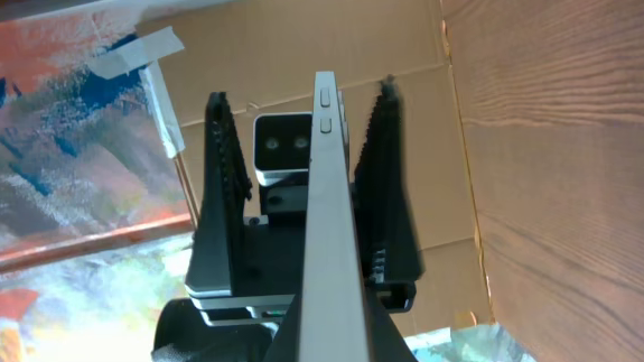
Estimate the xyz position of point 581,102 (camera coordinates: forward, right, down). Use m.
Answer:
(0.408, 0.296, -0.089)

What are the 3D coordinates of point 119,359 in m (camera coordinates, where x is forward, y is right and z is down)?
(0.793, -0.447, 0.393)

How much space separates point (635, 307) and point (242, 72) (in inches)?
27.16

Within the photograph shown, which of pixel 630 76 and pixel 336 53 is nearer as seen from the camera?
pixel 630 76

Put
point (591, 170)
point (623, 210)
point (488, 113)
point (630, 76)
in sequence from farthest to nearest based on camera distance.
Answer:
1. point (488, 113)
2. point (591, 170)
3. point (623, 210)
4. point (630, 76)

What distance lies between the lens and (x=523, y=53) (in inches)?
19.35

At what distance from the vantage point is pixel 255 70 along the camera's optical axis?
0.710m

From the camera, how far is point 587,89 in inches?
15.62

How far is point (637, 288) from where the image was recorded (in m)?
0.389

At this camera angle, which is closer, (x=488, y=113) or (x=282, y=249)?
(x=282, y=249)

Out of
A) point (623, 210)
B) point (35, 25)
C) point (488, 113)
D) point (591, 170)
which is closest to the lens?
point (623, 210)

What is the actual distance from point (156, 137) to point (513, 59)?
641 mm

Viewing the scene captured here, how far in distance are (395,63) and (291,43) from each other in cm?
20.9

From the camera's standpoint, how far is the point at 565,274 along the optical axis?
1.682 feet

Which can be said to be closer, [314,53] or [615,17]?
[615,17]

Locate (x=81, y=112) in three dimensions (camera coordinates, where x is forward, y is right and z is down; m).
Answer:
(0.706, -0.468, -0.133)

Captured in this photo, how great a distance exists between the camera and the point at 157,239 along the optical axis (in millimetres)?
753

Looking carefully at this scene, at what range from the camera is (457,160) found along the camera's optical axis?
75.0 cm

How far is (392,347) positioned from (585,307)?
559mm

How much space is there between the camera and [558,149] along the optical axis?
0.468 metres

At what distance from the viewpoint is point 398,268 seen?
139 mm

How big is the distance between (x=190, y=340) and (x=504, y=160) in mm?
569

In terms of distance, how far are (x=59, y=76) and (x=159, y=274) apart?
43.3 cm
